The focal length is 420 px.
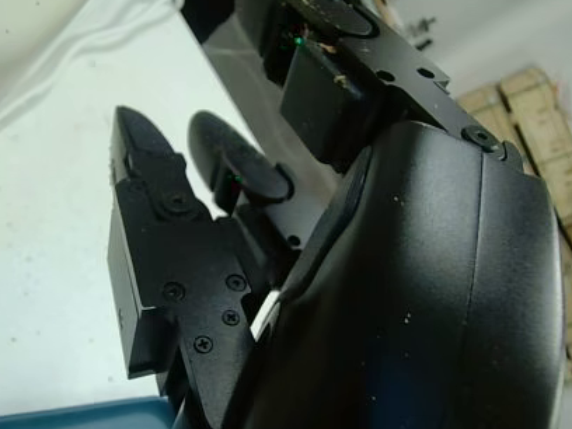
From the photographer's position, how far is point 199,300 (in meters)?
0.083

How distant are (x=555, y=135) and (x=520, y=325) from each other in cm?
315.7

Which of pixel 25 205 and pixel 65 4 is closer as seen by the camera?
pixel 65 4

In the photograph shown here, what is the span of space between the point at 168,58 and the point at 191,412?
42.4 centimetres

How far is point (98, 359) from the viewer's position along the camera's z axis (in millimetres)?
242

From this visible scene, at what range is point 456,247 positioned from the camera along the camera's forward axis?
0.069 metres

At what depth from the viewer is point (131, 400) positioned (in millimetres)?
239

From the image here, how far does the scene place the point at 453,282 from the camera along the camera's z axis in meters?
0.065

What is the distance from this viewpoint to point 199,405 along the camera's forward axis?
72 mm

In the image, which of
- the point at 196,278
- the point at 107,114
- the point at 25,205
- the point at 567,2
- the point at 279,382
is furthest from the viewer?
the point at 567,2

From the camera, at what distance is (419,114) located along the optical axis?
93mm

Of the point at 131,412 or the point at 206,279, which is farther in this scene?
the point at 131,412

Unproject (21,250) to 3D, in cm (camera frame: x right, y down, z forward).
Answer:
(-14.8, 2.0, 22.7)

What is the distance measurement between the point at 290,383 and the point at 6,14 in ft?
0.286

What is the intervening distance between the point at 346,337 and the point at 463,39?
11.311 feet

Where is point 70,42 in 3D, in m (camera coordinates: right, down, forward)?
(-0.169, -0.135, 0.323)

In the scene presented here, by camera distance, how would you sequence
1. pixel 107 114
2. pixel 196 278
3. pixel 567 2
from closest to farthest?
pixel 196 278 → pixel 107 114 → pixel 567 2

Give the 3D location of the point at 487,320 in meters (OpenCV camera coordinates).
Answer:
(0.030, 0.016, 0.064)

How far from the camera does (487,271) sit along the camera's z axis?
6.8 cm

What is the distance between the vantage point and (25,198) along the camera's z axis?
0.241m

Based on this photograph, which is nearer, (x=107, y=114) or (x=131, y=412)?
(x=131, y=412)

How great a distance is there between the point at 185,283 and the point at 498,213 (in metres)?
0.060
